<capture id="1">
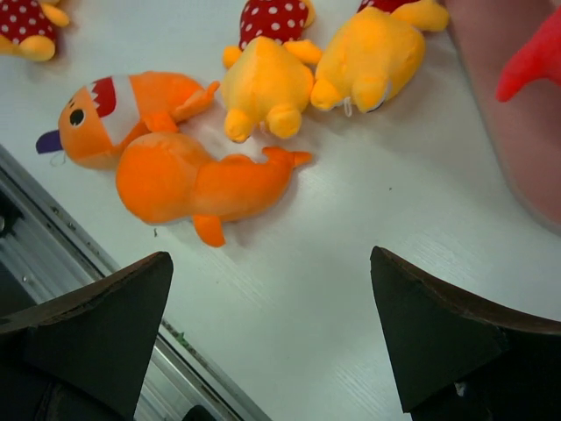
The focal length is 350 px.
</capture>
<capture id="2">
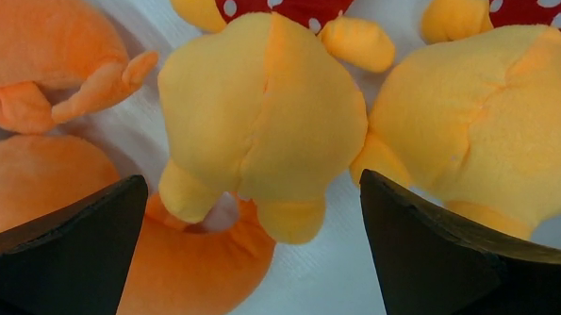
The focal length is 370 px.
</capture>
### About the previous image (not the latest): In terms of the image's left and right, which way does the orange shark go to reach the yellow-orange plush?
right

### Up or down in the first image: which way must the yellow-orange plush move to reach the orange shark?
down

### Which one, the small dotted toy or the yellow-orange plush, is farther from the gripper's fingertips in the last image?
yellow-orange plush

